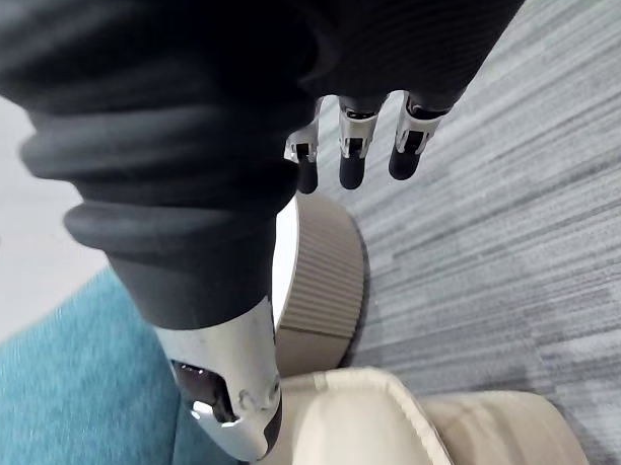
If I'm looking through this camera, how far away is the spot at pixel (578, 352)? It's about 433 millimetres away.
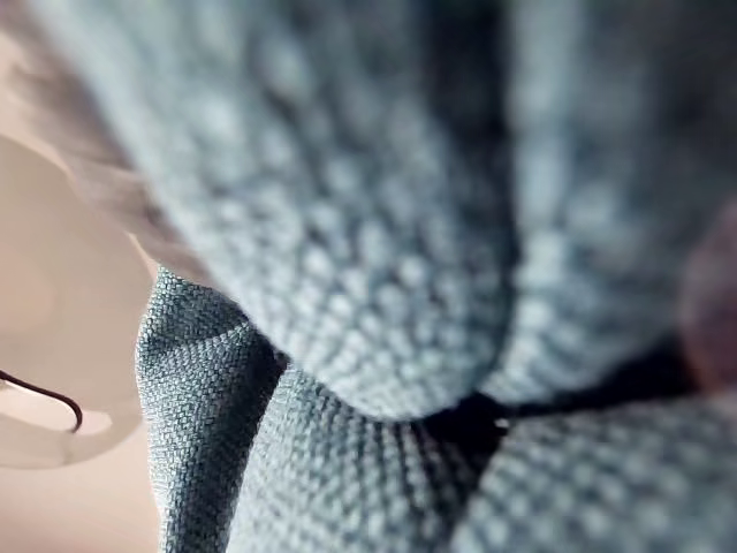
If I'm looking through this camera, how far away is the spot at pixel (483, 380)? It's about 63 millimetres away.
